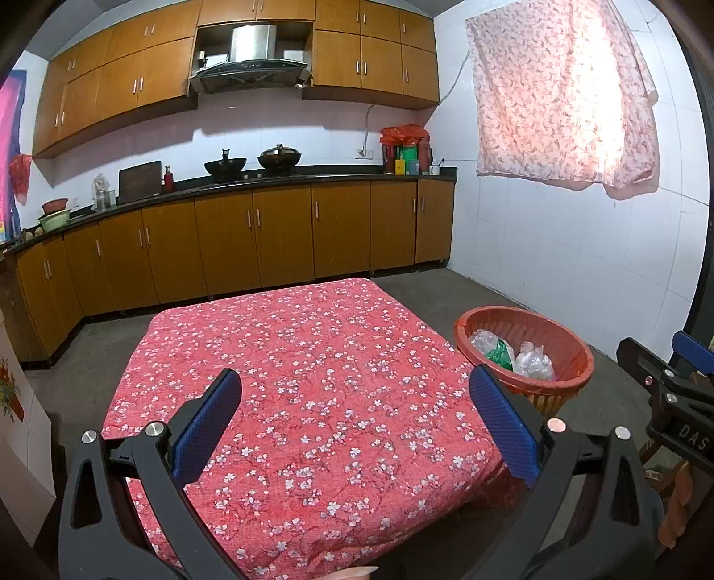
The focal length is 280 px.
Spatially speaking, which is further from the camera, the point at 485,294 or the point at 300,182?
the point at 485,294

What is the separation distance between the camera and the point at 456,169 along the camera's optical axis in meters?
1.959

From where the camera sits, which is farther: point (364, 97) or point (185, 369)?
point (364, 97)

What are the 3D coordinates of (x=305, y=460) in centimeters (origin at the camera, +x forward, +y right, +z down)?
(23.3, -5.1, 16.9)

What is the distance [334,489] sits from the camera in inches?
7.98

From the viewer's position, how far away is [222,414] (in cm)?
8.7

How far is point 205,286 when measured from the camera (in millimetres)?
1625

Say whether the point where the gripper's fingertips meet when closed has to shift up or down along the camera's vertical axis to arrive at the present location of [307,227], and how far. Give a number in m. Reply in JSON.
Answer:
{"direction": "up", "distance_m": 0.447}

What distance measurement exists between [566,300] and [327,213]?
1600 mm

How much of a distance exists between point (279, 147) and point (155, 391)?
172.8cm

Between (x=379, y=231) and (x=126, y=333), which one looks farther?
(x=379, y=231)

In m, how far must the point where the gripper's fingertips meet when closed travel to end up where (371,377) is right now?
0.242

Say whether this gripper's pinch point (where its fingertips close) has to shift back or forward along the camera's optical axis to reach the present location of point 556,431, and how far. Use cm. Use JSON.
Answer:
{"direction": "back", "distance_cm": 7.3}

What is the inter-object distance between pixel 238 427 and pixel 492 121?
206.9cm

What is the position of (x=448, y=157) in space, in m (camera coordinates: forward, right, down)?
(2.012, 0.770, -1.111)

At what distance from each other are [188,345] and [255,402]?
20.3 cm

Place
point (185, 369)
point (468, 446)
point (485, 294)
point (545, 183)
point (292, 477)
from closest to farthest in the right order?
point (292, 477)
point (468, 446)
point (185, 369)
point (545, 183)
point (485, 294)

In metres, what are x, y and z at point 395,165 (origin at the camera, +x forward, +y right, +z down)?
(2.165, 0.332, -1.065)

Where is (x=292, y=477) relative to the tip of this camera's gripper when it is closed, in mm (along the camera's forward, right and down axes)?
(83, -61, 143)

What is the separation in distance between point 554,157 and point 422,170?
47.54 inches

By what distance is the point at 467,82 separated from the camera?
5.053 feet

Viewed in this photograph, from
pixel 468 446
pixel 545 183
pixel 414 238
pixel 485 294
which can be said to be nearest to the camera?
pixel 468 446

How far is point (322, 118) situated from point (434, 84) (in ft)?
3.368

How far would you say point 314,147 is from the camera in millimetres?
2057

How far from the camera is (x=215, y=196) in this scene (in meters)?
1.453

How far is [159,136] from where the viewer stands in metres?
1.516

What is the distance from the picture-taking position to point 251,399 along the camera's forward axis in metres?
0.308
